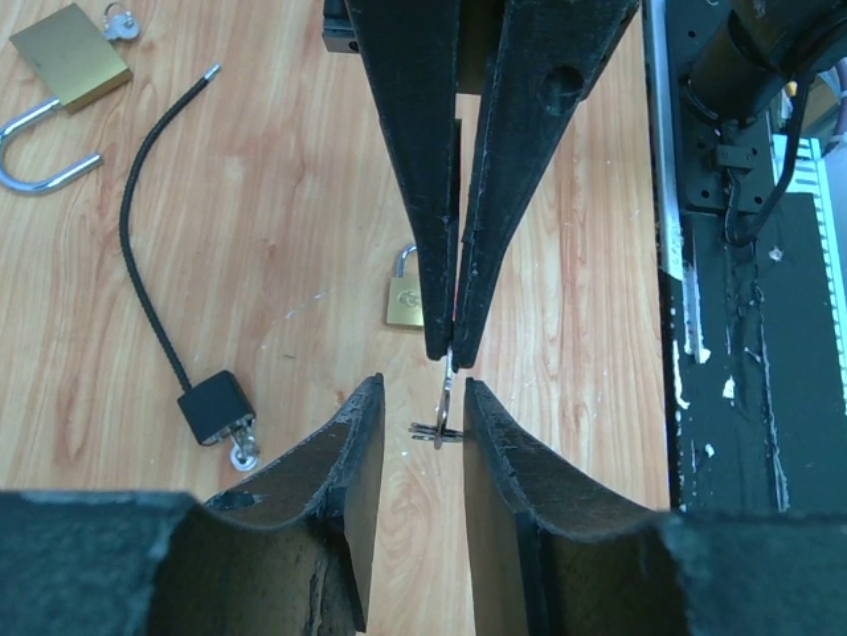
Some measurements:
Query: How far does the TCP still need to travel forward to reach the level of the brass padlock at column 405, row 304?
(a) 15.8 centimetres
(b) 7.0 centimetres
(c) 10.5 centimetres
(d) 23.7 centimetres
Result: (a)
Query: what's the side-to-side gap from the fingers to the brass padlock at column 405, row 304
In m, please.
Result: left: 0.014 metres
